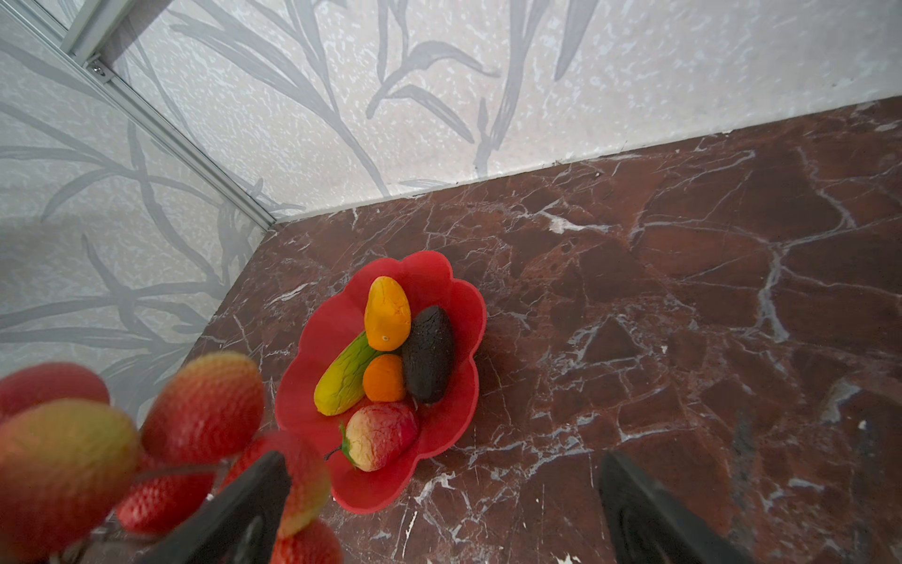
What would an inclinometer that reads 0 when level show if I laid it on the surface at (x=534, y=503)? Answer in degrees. Roughly 0 degrees.
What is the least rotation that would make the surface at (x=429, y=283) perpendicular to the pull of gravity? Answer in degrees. Roughly 43 degrees.
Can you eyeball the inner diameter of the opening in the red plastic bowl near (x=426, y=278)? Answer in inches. Roughly 9.2 inches.
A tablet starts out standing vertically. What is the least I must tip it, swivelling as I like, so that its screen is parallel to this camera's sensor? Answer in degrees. Roughly 46 degrees.
